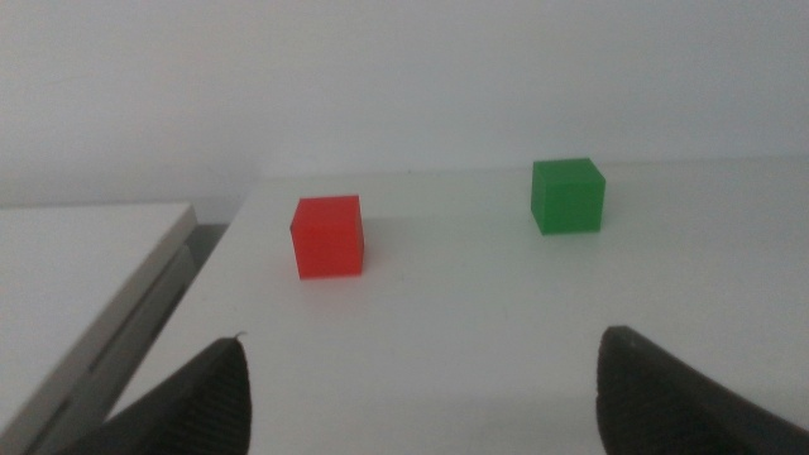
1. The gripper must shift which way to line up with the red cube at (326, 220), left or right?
left
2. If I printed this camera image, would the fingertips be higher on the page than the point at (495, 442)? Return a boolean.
true
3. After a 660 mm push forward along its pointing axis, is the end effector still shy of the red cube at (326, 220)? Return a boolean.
false
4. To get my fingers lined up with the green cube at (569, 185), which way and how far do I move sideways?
right by 133 mm
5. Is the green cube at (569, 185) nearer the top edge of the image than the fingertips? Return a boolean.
true
